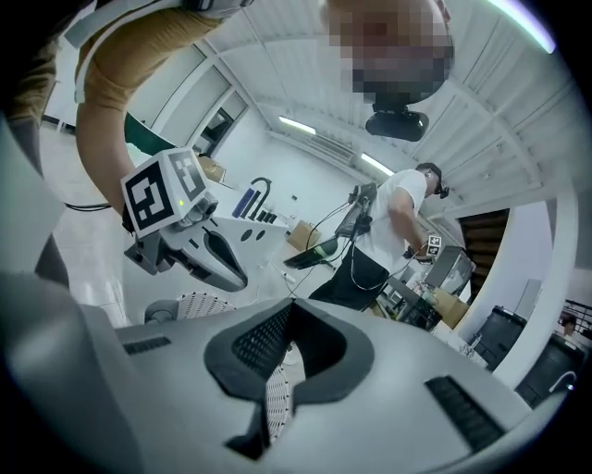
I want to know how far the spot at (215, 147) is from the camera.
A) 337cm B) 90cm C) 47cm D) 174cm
A
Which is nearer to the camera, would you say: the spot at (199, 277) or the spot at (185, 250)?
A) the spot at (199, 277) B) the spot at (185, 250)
B
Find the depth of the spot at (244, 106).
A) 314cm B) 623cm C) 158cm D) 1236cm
A
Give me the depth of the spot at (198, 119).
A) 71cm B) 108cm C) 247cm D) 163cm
C
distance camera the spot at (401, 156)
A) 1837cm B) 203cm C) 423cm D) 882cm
B
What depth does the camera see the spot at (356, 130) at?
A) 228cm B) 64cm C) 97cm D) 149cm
A
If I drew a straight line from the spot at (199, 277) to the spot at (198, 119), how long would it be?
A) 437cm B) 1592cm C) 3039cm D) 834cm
A
